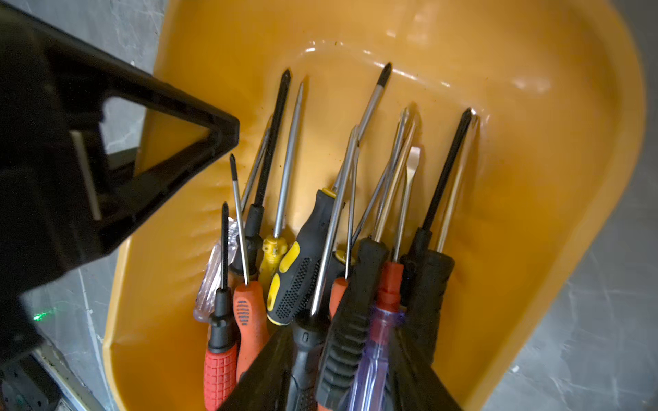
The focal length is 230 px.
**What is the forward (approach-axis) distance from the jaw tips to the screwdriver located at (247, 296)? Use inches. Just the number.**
1.4

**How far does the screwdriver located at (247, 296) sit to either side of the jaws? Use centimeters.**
5.1 to the left

